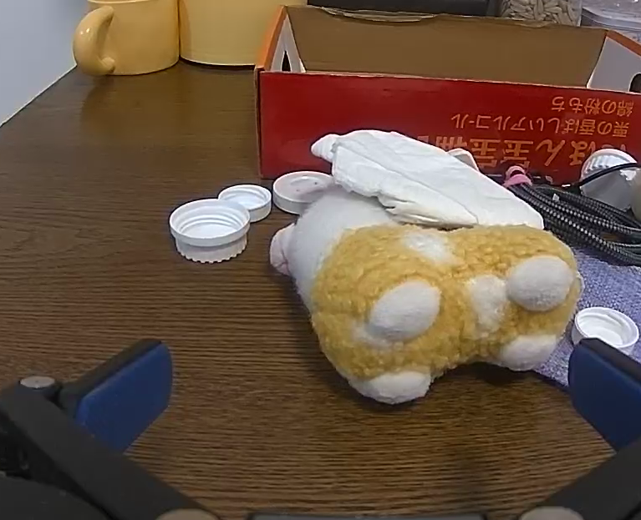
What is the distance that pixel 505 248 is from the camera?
221 mm

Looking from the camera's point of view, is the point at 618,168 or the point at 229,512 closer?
the point at 229,512

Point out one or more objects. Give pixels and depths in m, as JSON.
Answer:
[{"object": "yellow mug", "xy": [128, 42], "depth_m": 0.573}, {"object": "wooden counter", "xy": [40, 167], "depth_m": 0.407}, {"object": "white folded cloth", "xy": [424, 180], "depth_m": 0.281}, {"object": "yellow-and-white plush toy", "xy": [434, 291], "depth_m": 0.210}]

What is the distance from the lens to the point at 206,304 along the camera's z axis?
0.287m

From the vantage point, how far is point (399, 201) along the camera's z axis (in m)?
0.260

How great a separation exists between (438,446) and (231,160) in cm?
26.5

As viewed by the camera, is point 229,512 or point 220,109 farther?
point 220,109

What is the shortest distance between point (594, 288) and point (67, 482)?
263mm

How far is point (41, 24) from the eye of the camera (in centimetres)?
84.3

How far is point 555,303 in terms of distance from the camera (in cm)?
21.5

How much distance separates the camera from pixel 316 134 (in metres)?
0.375

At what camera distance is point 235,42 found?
1.956 feet

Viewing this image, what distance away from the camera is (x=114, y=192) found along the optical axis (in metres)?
0.379

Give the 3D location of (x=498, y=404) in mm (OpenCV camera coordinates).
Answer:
(69, 58, 236)

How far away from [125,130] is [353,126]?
197 mm

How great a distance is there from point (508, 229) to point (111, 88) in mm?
450

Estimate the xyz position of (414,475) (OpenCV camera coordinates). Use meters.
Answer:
(0.032, 0.076, 0.209)
